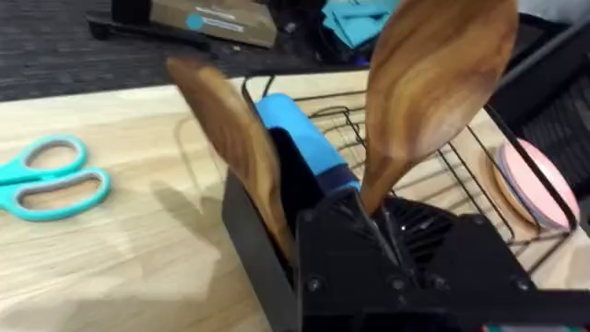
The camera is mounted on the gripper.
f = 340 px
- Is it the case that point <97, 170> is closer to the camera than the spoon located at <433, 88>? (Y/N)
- N
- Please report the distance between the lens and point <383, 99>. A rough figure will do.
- 17 cm
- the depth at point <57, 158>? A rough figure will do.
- 30 cm
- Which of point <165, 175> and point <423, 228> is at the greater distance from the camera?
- point <165, 175>
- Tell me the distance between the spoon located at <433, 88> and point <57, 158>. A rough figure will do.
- 31 cm
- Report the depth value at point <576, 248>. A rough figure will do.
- 60 cm
